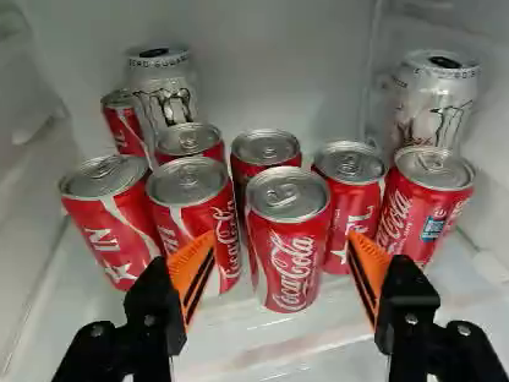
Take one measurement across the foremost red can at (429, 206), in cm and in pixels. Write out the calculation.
Physical span ≈ 4.9 cm
Endpoints: (387, 188), (455, 217)
Span in the image = √((455 − 387)² + (217 − 188)²) = 74 px
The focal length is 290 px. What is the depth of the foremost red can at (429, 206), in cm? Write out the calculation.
Distance from the camera = focal length × physical span ÷ span in the image = 290 × 4.9 ÷ 74 = 19.2 cm
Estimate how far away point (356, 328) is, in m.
0.217
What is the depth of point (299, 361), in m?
0.203
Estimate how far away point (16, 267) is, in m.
0.222
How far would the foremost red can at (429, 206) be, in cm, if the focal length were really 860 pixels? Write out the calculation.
Distance from the camera = focal length × physical span ÷ span in the image = 860 × 4.9 ÷ 74 = 56.9 cm
